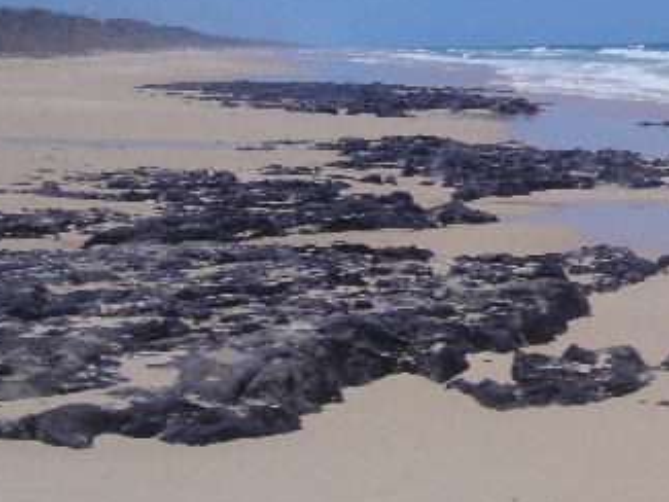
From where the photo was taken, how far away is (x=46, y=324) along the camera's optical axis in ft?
21.6

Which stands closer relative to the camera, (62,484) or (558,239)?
(62,484)

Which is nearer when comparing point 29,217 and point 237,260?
point 237,260

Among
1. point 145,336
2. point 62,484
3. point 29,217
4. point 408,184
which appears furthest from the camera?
point 408,184

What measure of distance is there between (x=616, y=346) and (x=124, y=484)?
9.17 ft

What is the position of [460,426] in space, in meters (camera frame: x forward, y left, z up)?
(4.97, -0.57, -0.78)

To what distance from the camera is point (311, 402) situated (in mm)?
5166

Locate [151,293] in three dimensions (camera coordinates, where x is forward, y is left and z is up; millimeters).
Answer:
(7344, 1188, -260)

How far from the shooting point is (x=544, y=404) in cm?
520

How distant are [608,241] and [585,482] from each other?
5662 millimetres

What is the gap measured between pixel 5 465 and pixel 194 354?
1197mm

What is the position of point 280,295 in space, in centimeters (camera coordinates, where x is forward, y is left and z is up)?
(730, 34, -28)

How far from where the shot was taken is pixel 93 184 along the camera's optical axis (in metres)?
13.0

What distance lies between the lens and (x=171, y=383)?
541 centimetres

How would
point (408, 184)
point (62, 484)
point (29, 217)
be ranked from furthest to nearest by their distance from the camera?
point (408, 184) > point (29, 217) > point (62, 484)

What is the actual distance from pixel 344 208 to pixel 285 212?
1.95ft

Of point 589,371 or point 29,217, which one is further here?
point 29,217

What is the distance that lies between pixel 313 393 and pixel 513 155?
11.4 metres

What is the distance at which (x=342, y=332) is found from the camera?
571 cm

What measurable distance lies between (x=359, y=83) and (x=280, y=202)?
3036 centimetres

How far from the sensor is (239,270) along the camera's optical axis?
802 centimetres

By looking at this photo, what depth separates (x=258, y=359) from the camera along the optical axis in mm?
5319

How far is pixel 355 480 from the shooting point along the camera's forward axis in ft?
14.4
